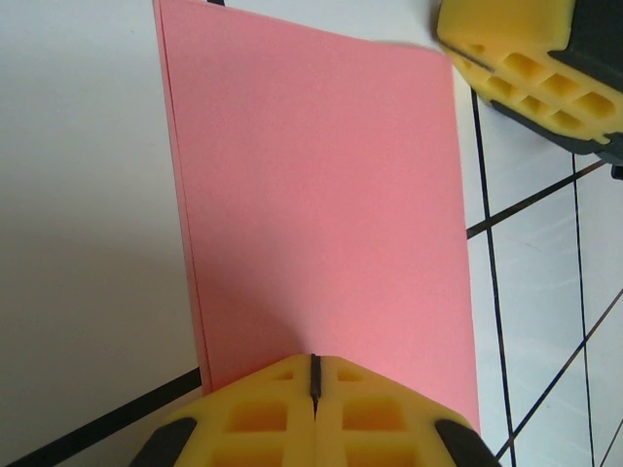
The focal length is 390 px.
1. Tell me the distance from the viewpoint to the surface at column 180, row 380.
a: 8 cm
b: 13 cm
c: 22 cm
a
2. Distance of the surface at column 41, row 209 from the lens?
a: 11 cm
b: 6 cm
c: 2 cm
d: 3 cm
b
3. Which one's nearer, the surface at column 206, row 220 or the surface at column 502, row 239?
a: the surface at column 502, row 239
b: the surface at column 206, row 220
b
4. I want to know how far the surface at column 588, row 375 is from the camera.
a: 24 cm
b: 16 cm
c: 34 cm
a
